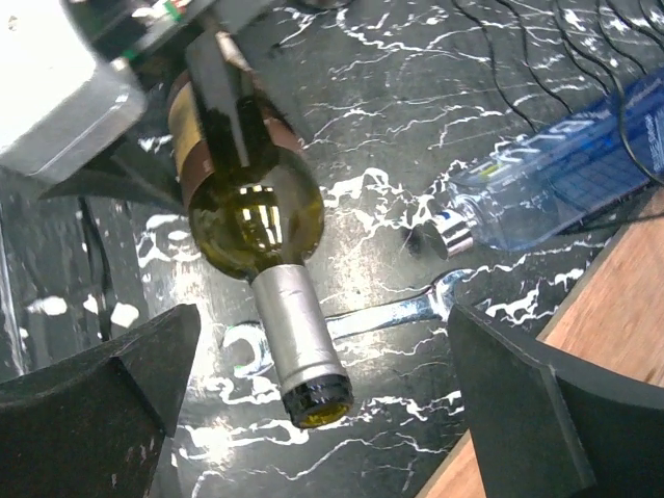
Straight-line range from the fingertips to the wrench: 9.9 inches.
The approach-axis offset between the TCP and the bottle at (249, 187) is 3.2 inches.
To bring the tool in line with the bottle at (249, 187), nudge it left.
